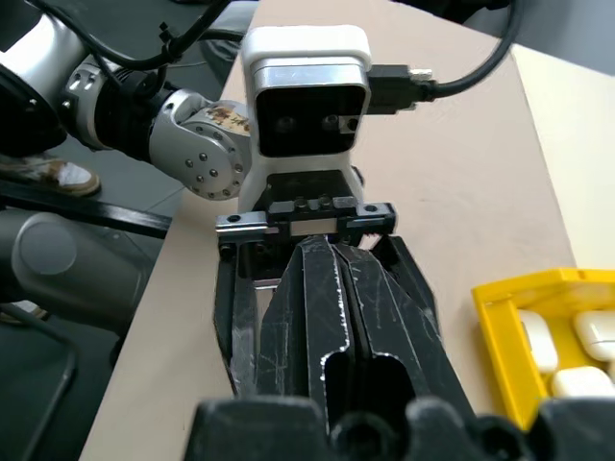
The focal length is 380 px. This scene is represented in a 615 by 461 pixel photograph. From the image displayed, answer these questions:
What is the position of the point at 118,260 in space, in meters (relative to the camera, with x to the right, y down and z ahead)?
(-0.209, 0.035, 0.430)

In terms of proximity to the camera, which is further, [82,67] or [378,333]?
[82,67]

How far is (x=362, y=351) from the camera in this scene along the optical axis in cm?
6.1

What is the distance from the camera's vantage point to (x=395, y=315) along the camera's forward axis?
0.217 feet

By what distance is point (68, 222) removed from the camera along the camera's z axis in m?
0.389

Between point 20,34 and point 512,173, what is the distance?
474 millimetres

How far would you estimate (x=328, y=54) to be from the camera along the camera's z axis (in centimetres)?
12.7

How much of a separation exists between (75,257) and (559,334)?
1.493ft

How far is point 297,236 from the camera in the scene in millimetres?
150

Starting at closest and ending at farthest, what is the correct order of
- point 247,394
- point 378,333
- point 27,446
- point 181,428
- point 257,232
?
point 378,333
point 247,394
point 257,232
point 181,428
point 27,446

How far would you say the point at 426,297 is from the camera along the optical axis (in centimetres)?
13.1

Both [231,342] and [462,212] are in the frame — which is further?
[462,212]

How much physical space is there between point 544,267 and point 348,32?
34.8 cm

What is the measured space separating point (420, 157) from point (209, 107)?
24.8cm

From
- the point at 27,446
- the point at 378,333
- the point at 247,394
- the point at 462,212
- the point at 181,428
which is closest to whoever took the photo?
the point at 378,333

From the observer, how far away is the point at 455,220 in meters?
0.379

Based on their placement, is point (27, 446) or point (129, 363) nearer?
point (129, 363)

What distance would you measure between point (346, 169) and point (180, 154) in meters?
0.128

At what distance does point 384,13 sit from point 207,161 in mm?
447

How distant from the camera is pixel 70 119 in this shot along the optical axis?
265 mm

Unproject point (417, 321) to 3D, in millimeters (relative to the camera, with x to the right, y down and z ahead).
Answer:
(20, 16, 66)

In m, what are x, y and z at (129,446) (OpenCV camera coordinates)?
(-0.105, 0.131, 0.227)

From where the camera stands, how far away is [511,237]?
1.266 feet
